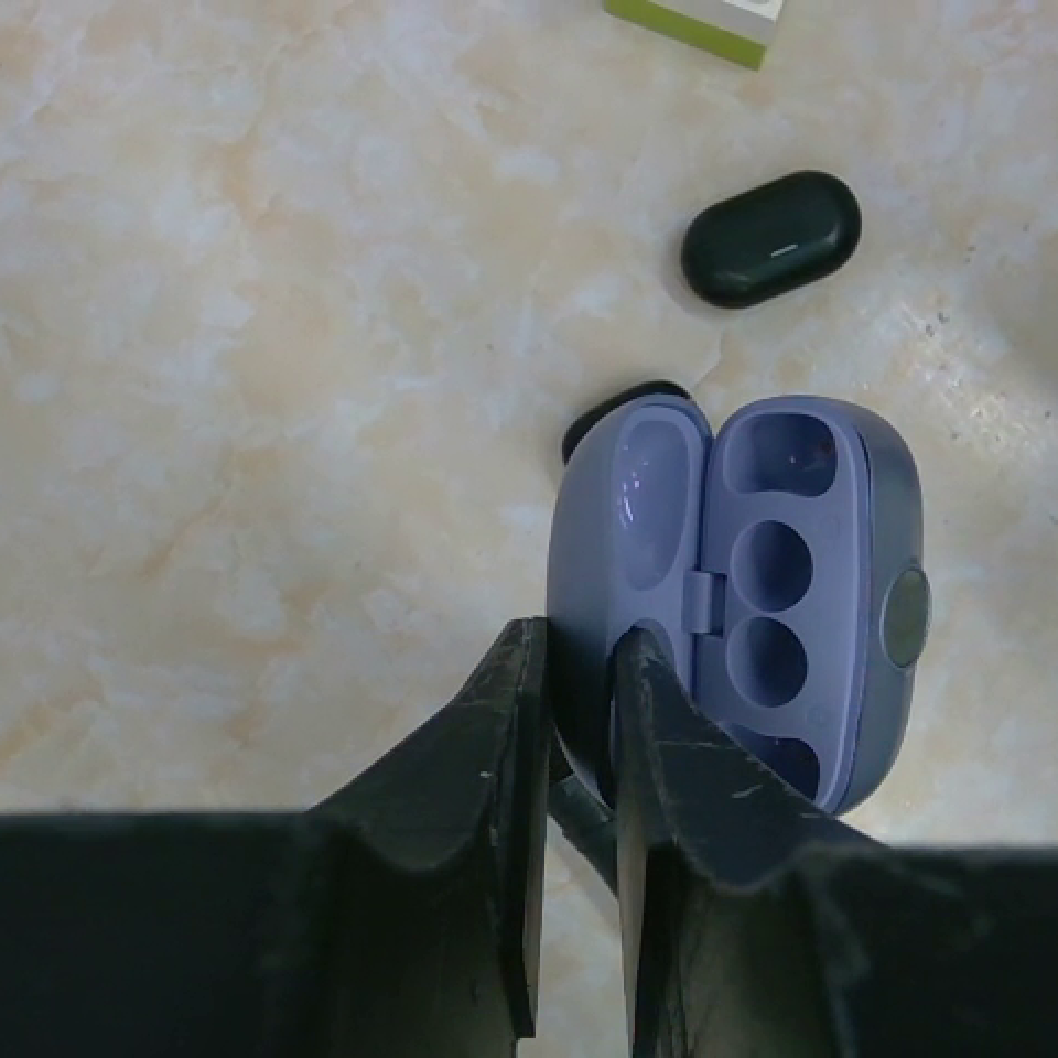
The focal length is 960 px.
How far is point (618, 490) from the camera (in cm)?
13.5
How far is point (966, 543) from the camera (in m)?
0.36
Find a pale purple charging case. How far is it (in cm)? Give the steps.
Position in the image: (796, 596)
Endpoints: (550, 594), (929, 609)
Span in pixels = √((929 − 550)² + (609 − 594)²) = 379 px
True span ≈ 5.5 cm
Distance = focal length × true span ÷ span in pixels = 960 × 5.5 ÷ 379 = 13.9 cm
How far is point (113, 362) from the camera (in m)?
0.37
